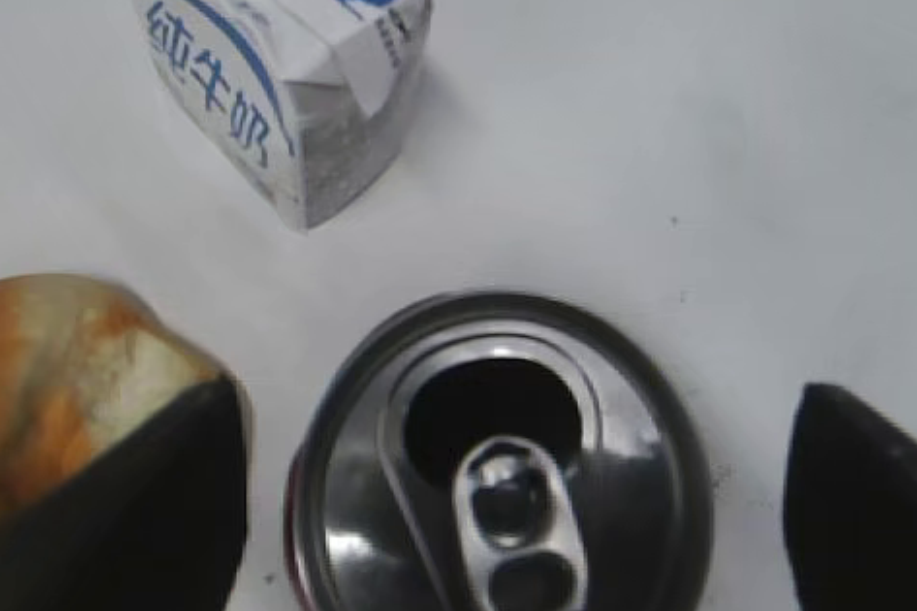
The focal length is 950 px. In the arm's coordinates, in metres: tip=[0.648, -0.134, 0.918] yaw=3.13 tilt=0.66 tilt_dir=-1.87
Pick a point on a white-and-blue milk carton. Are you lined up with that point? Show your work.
White-and-blue milk carton: pixel (262, 37)
Where the gripper would land if lowered vertically: (516, 460)
Gap right in the image: about -0.039 m
Gap up in the image: about 0.081 m
Image right, in the arm's axes = (cos(yaw), sin(yaw)) = (cos(3.13), sin(3.13)) = (-1.000, 0.012)
Image up, in the arm's axes = (-sin(yaw), cos(yaw)) = (-0.012, -1.000)
Move = gap right * image right + gap up * image up = -0.039 * (-1.000, 0.012) + 0.081 * (-0.012, -1.000) = (0.038, -0.081) m
Target = tip + move = (0.648, -0.134) + (0.038, -0.081) = (0.686, -0.215) m
Length of the move = sqrt(0.038^2 + (-0.081)^2) = 0.089 m
Lined up (within 0.02 m)? 0.089 >= 0.02, so no
